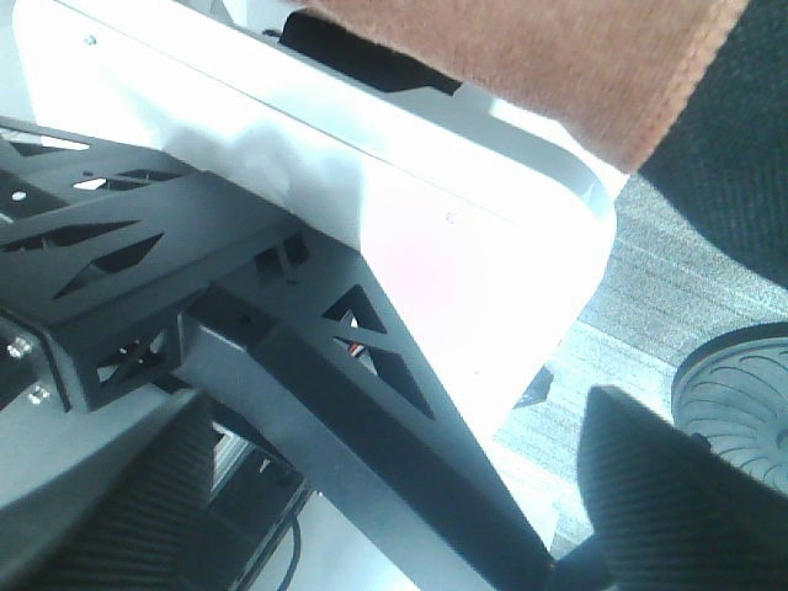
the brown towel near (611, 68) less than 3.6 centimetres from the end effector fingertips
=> no
